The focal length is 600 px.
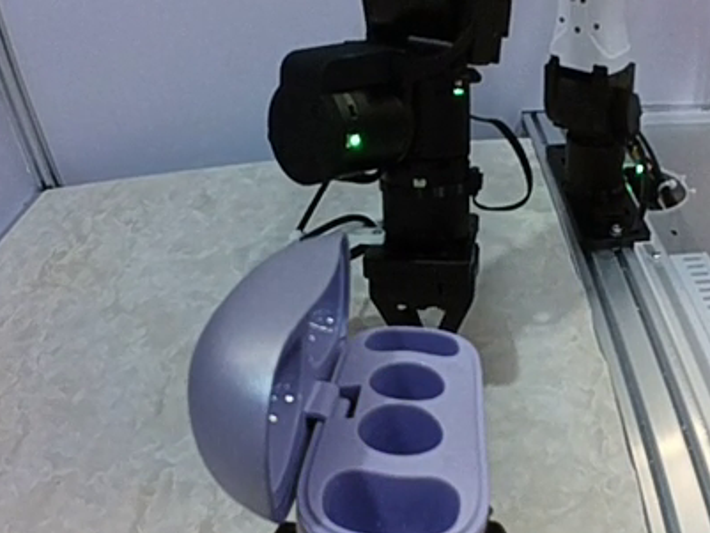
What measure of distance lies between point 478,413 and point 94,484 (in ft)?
1.288

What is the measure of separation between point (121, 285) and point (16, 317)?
0.127m

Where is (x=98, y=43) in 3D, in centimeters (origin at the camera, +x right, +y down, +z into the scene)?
(-36.4, -30.8, 75.7)

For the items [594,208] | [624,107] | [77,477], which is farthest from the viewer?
[594,208]

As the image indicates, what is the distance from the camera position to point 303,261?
99 millimetres

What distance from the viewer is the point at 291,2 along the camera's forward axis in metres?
0.702

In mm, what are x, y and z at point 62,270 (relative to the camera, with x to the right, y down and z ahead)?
(-335, 7, 639)

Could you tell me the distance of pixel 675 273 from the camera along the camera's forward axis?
0.472 metres

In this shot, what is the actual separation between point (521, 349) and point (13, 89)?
2.645 ft

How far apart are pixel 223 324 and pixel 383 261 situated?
27.4 cm

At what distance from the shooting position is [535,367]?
42.5 cm

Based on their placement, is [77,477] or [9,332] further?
[9,332]

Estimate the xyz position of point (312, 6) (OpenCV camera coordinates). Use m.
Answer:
(-0.055, -0.322, 0.701)

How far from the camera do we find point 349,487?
80 millimetres

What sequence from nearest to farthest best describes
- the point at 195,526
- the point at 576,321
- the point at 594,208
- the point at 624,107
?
the point at 195,526 < the point at 576,321 < the point at 624,107 < the point at 594,208

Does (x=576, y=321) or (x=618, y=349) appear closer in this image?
(x=618, y=349)

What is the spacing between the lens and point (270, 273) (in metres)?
0.095

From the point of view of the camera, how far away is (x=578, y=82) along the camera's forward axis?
487 millimetres

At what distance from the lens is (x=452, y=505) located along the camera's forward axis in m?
0.077

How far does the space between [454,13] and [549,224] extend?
31.3 centimetres

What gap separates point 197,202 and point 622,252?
481 mm

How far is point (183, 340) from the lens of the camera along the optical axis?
0.512m

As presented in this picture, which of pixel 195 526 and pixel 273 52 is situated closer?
pixel 195 526
